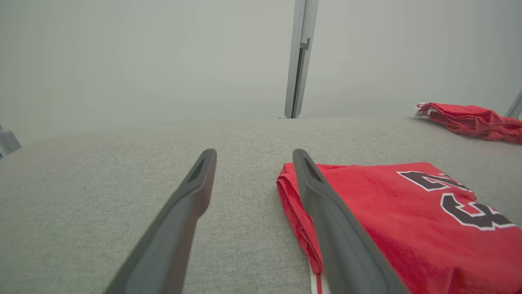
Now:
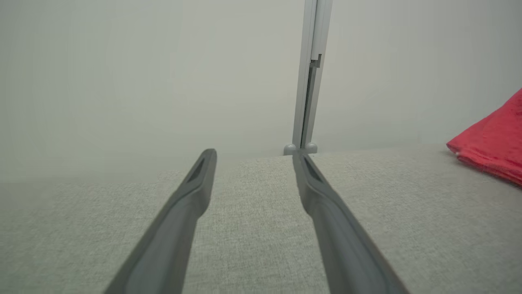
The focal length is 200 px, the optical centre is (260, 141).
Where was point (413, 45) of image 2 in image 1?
[391, 32]
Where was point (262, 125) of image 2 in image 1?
[259, 99]
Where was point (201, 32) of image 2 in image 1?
[209, 19]
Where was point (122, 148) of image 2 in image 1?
[143, 116]
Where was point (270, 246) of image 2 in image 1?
[253, 158]
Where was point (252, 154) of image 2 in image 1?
[250, 123]
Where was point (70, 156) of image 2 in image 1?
[101, 121]
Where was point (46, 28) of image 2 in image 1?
[82, 14]
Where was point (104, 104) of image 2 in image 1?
[130, 78]
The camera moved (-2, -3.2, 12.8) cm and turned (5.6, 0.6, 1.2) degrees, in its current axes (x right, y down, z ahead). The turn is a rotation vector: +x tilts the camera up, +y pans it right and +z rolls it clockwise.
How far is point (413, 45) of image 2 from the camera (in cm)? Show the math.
Match in image 1: (391, 32)
Lens distortion: too large to triangulate
Depth by eye ≈ 55.8 cm
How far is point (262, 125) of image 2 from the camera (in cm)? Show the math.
Match in image 1: (259, 99)
Lens distortion: small
Without the rotation = (259, 99) rotated by (-5.6, -0.6, -1.2) degrees = (256, 119)
Shift in x = 256 - 262 = -6 px, too small to triangulate
Depth by eye ≈ 59.6 cm
